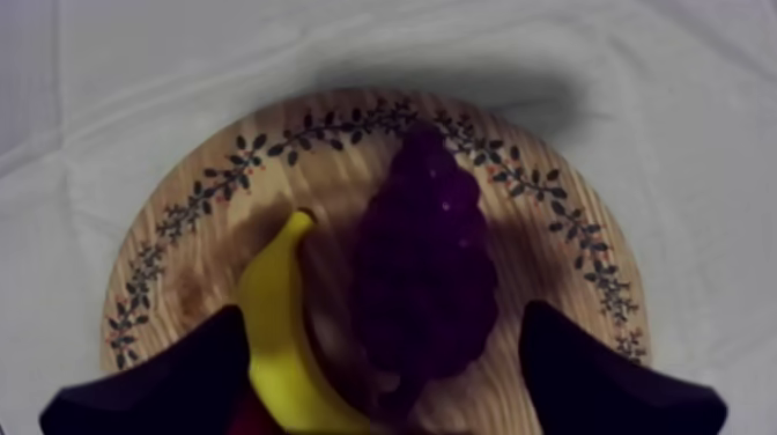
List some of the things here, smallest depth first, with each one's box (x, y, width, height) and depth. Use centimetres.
purple grape bunch: [350, 123, 147, 291]; 17.2 cm
yellow banana: [237, 212, 133, 222]; 18.6 cm
round wooden plate: [102, 90, 547, 345]; 21.9 cm

